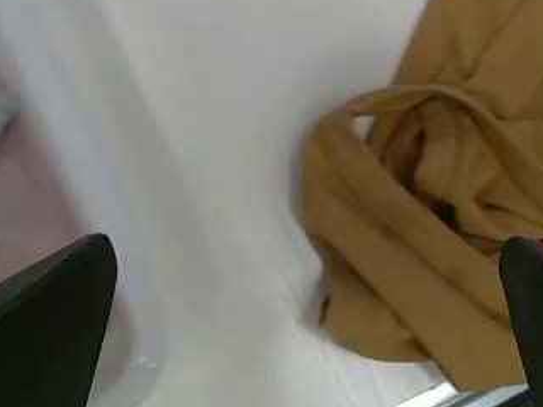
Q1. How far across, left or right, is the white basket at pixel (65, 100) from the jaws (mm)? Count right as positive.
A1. -110

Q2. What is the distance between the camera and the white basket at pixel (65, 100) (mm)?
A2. 286

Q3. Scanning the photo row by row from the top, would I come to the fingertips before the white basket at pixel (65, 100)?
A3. no

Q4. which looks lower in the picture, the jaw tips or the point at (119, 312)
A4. the point at (119, 312)

